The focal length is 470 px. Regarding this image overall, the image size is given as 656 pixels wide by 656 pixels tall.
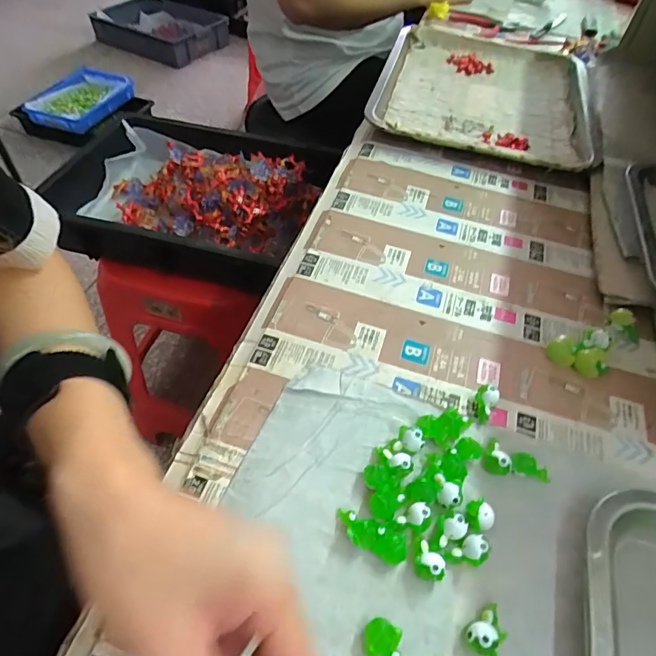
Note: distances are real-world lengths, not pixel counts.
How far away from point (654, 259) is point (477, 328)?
161mm

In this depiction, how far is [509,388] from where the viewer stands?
336mm

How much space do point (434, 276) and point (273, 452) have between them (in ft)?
0.679

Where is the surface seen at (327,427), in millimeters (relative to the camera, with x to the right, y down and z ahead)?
(0, 65, 308)

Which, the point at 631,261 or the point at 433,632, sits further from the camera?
the point at 631,261

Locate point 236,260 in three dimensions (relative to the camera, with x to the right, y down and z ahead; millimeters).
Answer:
(-128, -94, 652)

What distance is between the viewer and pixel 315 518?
0.890 feet

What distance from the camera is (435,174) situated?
0.502 meters

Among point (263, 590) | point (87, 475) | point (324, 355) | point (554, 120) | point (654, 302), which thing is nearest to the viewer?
point (263, 590)

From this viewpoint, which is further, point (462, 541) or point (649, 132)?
point (649, 132)

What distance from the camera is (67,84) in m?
2.198

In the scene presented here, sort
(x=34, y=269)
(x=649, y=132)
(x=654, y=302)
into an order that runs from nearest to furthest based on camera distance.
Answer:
(x=34, y=269)
(x=654, y=302)
(x=649, y=132)

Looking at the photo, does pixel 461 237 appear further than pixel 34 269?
Yes

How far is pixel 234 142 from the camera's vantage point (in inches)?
33.86

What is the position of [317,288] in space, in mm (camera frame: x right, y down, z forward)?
(-9, -33, 387)

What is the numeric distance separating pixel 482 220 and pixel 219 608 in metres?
0.405

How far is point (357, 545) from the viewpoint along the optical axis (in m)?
0.255

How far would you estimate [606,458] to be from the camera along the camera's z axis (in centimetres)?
30.8

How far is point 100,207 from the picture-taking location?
86.3 centimetres

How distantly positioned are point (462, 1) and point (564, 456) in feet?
2.751

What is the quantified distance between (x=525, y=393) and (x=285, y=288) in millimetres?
200

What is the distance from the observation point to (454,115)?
567mm

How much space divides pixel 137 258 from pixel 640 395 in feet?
2.209
